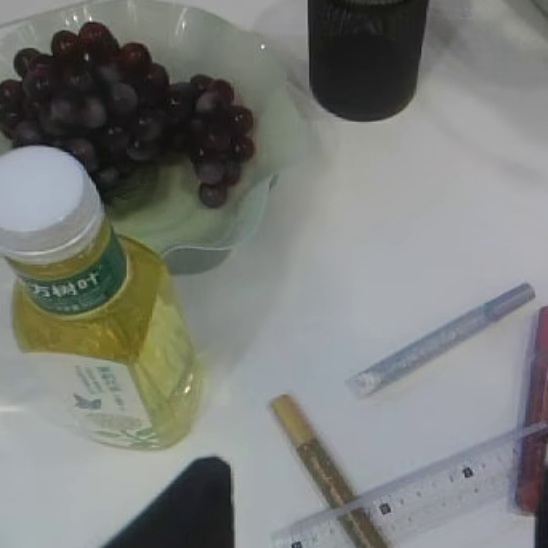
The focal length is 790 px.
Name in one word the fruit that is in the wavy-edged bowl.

Grapes

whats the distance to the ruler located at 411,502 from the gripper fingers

0.326 m

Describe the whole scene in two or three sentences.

A white tabletop holds a wavy-edged bowl of dark grapes, a bottle of yellow liquid with a white cap, and a black cup-like container. Toward the lower right are a silvery pen, a gold pen, a red item at the edge and a clear ruler. Dark gripper parts show at the bottom of the view.

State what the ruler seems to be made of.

It seems to be made of clear plastic.

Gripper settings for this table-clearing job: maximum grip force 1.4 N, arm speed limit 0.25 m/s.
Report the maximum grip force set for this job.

1.4 N

